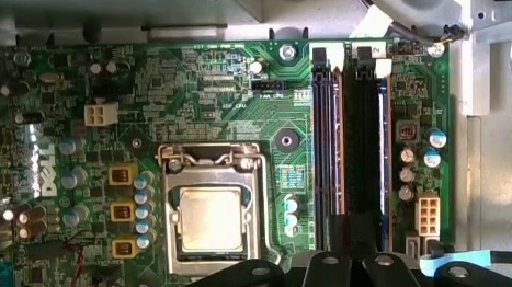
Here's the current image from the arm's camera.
Which way should the gripper drift, left or right, to steer clear of the motherboard at <141, 167>?
a) right
b) left
=> a
Imagine arms parked at each side of the frame. Which arm, right or left, would need to stretch more to reach the board at <175, 93>?
a) left
b) right
=> b
If the robot was trying to centre the motherboard at <141, 167>, did its aim overshoot to the left?
a) yes
b) no
=> b
